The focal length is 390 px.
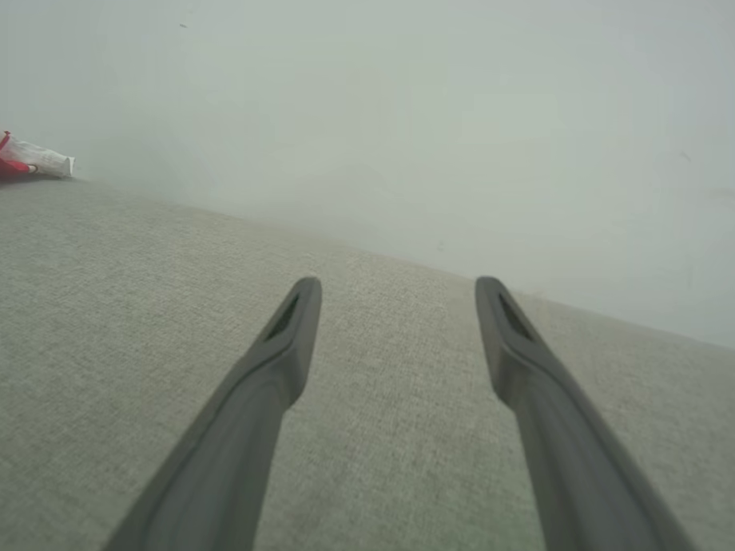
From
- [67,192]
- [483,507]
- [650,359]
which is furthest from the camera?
[67,192]

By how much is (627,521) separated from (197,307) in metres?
0.203

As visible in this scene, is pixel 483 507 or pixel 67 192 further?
pixel 67 192

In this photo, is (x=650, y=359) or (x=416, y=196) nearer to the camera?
(x=650, y=359)

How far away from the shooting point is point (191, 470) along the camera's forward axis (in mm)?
62

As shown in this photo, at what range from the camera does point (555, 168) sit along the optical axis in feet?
1.306

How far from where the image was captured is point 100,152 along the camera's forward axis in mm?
657

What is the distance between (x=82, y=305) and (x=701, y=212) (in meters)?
0.508

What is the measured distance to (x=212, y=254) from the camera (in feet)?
0.890

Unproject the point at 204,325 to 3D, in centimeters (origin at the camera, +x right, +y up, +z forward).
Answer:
(-7.9, -2.4, 19.6)

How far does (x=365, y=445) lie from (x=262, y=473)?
7.5 cm

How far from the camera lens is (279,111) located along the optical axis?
498 millimetres

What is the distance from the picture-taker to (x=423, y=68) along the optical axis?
0.411 m

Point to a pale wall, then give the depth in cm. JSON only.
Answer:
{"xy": [446, 104], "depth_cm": 41.6}

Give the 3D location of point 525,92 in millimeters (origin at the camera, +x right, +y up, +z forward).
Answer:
(160, 187, 381)

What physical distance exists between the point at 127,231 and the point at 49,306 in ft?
0.354

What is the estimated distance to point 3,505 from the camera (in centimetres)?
11.4

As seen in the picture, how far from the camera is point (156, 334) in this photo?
187 millimetres
